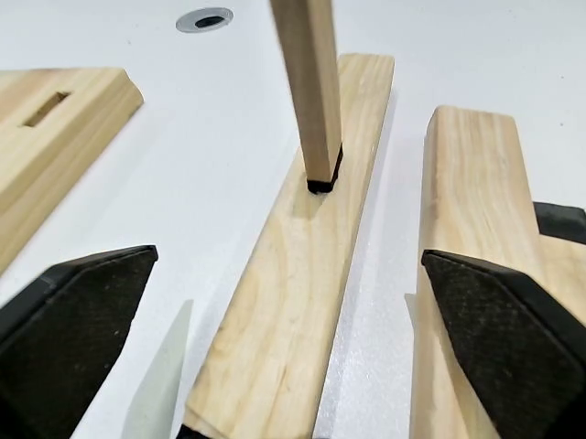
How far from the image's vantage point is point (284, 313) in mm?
95

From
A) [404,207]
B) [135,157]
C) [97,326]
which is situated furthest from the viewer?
[135,157]

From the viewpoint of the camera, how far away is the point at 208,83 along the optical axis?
21.3 cm

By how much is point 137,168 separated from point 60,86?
8.4 centimetres

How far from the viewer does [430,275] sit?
0.089m

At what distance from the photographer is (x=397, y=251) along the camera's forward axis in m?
0.123

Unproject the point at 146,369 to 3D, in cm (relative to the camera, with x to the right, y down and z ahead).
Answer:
(-5.5, 5.0, 10.5)

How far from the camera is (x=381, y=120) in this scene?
0.152 m

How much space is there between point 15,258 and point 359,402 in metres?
0.173

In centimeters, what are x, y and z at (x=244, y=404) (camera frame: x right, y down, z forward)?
(-1.4, 4.9, 8.0)

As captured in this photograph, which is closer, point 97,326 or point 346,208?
point 97,326

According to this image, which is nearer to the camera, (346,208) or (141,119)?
(346,208)

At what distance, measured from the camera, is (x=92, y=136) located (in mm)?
171

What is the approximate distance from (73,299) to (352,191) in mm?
102

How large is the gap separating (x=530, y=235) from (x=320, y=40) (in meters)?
0.105

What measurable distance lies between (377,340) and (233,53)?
24.8 centimetres

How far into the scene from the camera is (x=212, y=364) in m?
0.088

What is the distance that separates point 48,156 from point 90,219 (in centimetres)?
4.4

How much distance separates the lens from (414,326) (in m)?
0.106

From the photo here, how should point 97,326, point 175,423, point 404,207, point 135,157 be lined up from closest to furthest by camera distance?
1. point 97,326
2. point 175,423
3. point 404,207
4. point 135,157

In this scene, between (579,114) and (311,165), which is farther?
(579,114)

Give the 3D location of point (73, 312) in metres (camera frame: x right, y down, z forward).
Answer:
(-0.050, 0.017, 0.063)

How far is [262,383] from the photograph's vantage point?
83 mm
